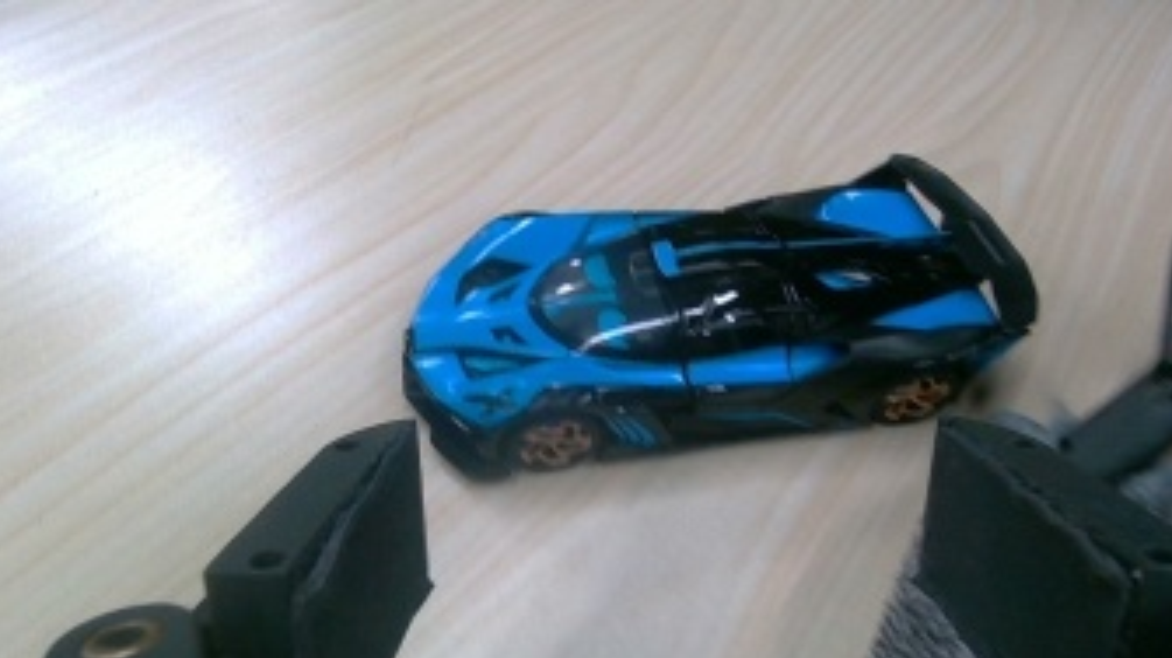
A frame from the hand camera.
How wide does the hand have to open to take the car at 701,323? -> That'd be about 5.8 centimetres.
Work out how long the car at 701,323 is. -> That's around 15.3 centimetres.
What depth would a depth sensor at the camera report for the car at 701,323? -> 17.7 centimetres, roughly.
